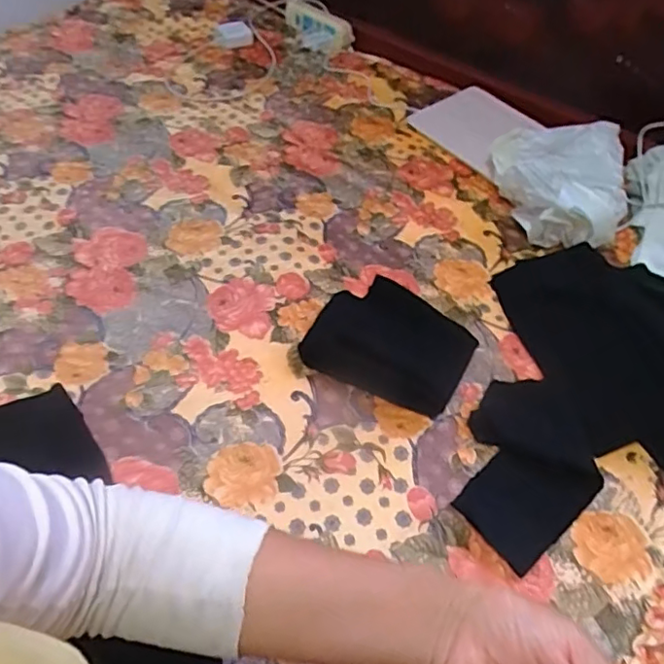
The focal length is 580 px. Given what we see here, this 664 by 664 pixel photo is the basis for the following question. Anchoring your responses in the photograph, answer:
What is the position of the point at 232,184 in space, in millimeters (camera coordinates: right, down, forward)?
(-160, -237, 947)

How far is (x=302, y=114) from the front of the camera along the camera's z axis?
1115 mm

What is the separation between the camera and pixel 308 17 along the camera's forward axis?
4.338ft

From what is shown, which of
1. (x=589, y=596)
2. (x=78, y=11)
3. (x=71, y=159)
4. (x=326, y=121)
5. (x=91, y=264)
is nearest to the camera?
(x=589, y=596)

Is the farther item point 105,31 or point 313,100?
point 105,31

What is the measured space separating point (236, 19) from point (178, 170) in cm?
60.4

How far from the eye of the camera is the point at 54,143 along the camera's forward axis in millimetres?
1029

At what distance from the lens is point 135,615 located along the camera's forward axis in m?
0.316

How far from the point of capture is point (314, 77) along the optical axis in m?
1.198

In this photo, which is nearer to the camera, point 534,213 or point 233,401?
point 233,401

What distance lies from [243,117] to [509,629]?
99.2 cm

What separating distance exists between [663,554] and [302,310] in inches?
18.99

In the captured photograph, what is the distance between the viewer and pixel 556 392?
27.24 inches

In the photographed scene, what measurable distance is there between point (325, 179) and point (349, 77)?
13.11 inches

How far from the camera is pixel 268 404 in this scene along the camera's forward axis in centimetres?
67.0

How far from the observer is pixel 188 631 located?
315 mm

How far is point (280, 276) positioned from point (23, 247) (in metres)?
0.380

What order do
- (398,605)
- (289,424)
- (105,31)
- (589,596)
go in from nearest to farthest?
1. (398,605)
2. (589,596)
3. (289,424)
4. (105,31)

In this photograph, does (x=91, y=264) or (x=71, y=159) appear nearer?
(x=91, y=264)

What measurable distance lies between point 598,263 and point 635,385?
16.7 cm

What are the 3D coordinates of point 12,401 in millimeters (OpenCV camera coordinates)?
(-367, 79, 668)

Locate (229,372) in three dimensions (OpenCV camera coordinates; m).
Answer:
(-0.122, 0.049, 0.699)

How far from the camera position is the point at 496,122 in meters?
1.048
